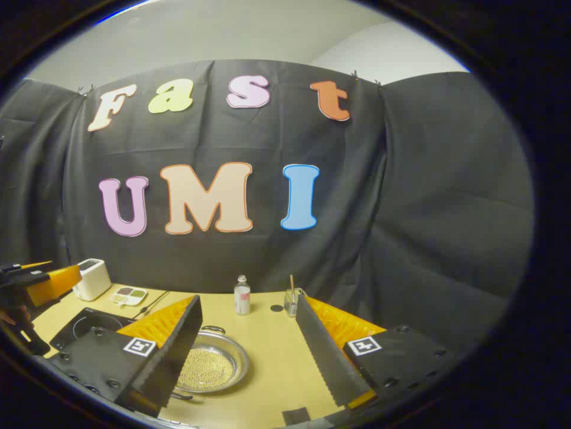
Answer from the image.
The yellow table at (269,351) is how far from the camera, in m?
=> about 0.447 metres
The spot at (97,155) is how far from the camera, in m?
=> about 0.518 metres
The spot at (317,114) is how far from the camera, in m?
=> about 0.768 metres
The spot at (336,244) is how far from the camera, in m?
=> about 0.887 metres
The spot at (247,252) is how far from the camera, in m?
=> about 0.779 metres
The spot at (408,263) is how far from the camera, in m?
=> about 0.658 metres
